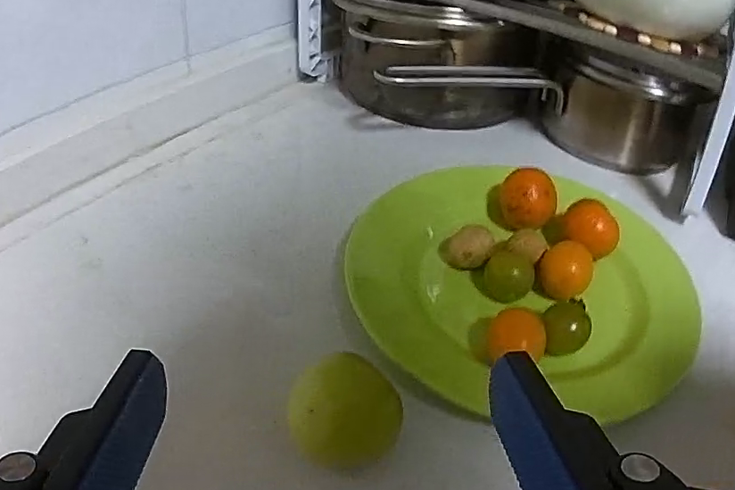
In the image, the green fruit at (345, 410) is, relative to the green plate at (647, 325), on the left.
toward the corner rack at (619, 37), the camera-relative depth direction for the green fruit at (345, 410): farther
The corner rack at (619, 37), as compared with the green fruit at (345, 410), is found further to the right in the image.
